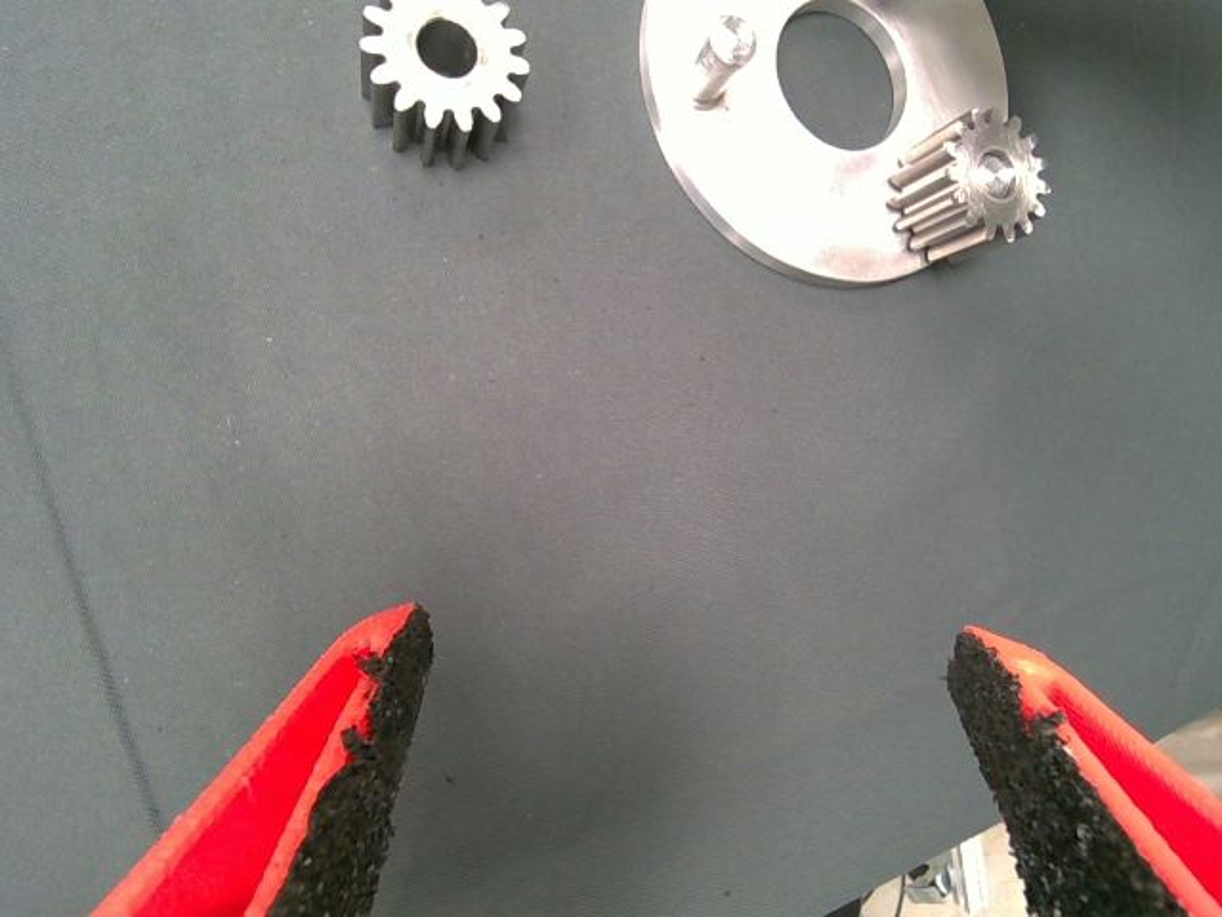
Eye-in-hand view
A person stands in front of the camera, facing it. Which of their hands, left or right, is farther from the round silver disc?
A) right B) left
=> A) right
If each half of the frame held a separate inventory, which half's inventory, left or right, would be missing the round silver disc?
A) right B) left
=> B) left
